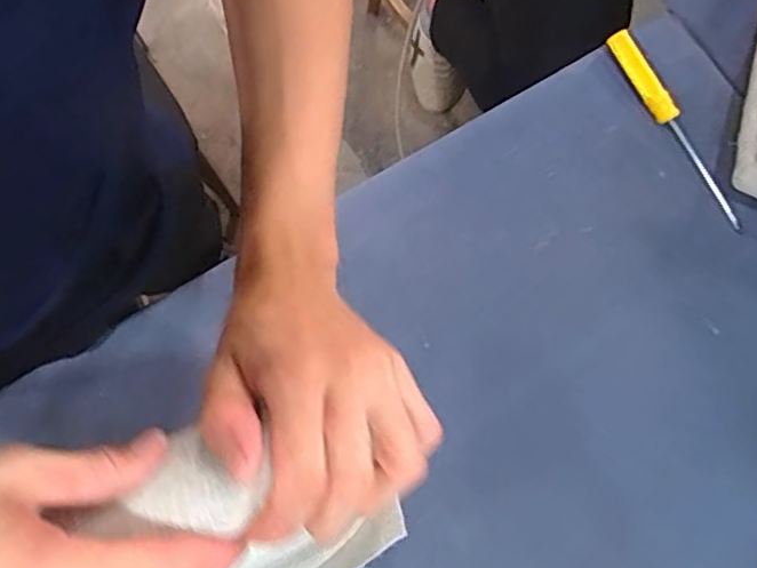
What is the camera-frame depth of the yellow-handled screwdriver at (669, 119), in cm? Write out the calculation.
Edge pixels: (613, 35), (742, 228)
Real span across the line of sight ≈ 24.9 cm
Span in the image = √((742 − 613)² + (228 − 35)²) = 232 px
Focal length ≈ 660 px
Depth = focal length × real span ÷ span in the image = 660 × 24.9 ÷ 232 = 70.8 cm
